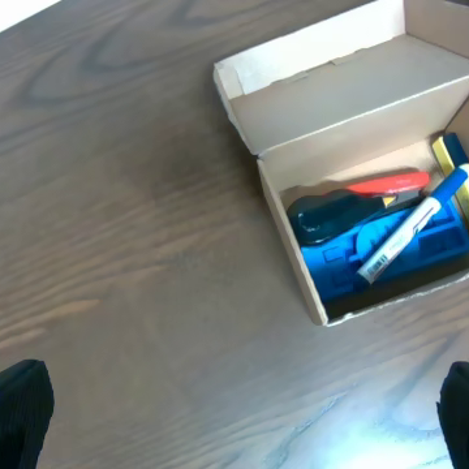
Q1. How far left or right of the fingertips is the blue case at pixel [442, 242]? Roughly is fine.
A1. 18 centimetres to the right

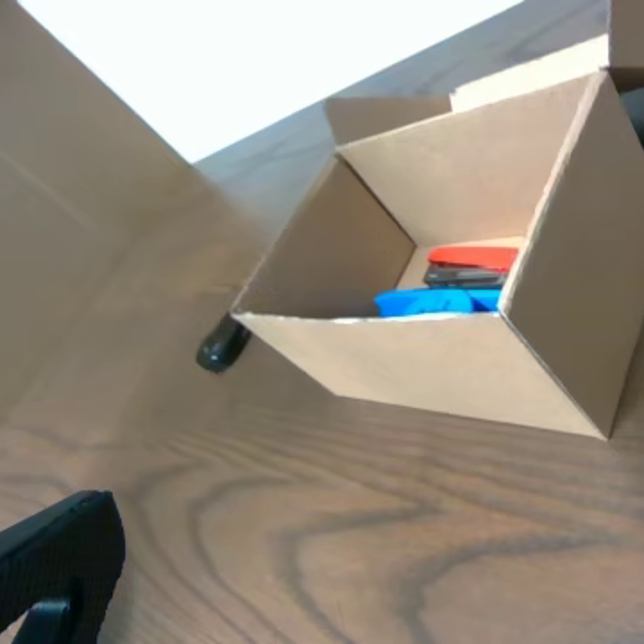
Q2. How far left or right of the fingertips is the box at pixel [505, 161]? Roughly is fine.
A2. 6 centimetres to the right

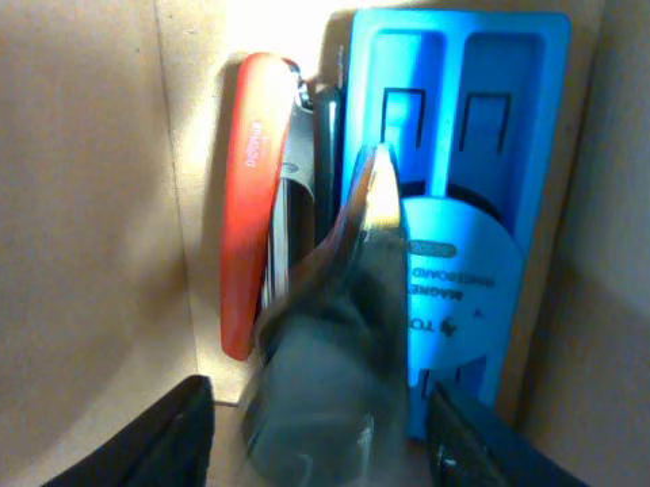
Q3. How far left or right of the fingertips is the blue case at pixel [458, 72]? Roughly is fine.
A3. 4 centimetres to the right

